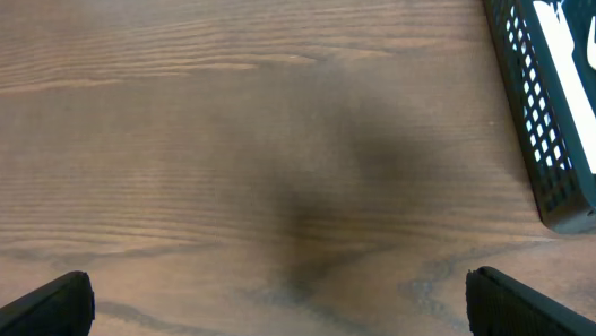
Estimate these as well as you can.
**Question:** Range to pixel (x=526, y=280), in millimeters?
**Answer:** The camera is 257 millimeters from pixel (x=526, y=280).

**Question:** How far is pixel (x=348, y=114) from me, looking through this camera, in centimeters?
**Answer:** The depth is 33.5 centimeters.

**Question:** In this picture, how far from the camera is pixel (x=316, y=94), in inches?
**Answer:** Roughly 13.8 inches from the viewpoint.

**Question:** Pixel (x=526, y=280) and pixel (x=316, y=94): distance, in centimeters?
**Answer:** roughly 22.4 centimeters

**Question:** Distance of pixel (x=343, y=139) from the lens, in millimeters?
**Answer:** Maybe 326 millimeters.

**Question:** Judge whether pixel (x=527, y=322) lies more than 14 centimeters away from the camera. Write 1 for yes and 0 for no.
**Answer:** 0

